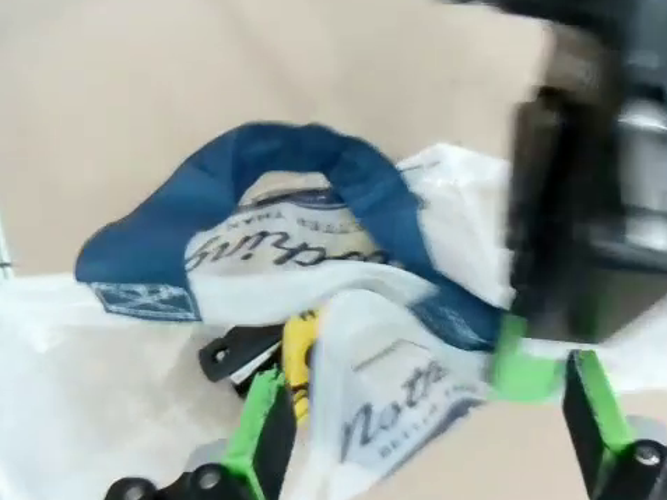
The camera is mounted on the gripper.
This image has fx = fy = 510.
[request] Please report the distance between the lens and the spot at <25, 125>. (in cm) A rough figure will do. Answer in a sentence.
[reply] The spot at <25, 125> sits 40 cm from the camera.
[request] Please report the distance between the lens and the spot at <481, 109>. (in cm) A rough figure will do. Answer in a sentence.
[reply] The spot at <481, 109> sits 48 cm from the camera.
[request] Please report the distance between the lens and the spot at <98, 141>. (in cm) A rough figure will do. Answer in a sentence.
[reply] The spot at <98, 141> sits 41 cm from the camera.
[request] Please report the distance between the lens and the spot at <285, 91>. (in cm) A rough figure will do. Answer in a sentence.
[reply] The spot at <285, 91> sits 45 cm from the camera.
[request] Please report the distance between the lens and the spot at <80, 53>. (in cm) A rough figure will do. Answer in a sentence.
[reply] The spot at <80, 53> sits 41 cm from the camera.
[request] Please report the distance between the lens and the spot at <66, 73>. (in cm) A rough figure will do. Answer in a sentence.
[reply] The spot at <66, 73> sits 41 cm from the camera.
